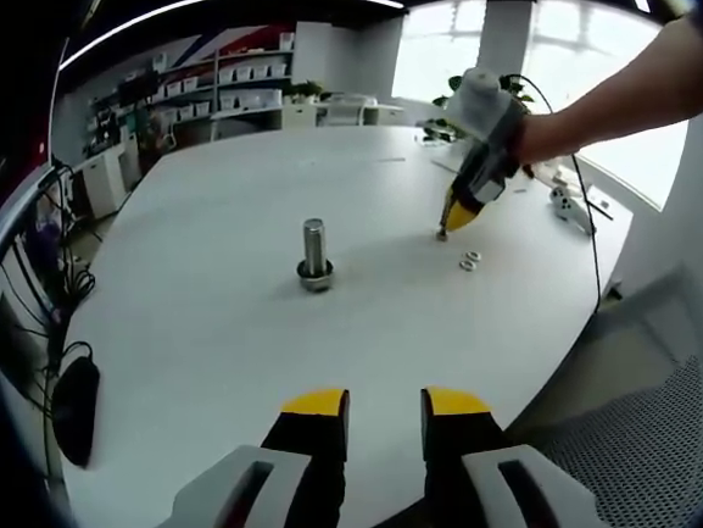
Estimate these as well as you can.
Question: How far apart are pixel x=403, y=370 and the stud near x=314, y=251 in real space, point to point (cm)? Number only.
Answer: 13

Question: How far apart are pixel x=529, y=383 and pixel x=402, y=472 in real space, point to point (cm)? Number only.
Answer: 14

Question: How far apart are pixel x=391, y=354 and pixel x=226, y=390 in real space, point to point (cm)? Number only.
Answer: 14

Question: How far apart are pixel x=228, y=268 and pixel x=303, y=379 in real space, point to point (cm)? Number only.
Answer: 16

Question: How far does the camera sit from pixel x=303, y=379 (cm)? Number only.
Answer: 18

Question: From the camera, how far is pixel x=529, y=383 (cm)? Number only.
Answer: 17

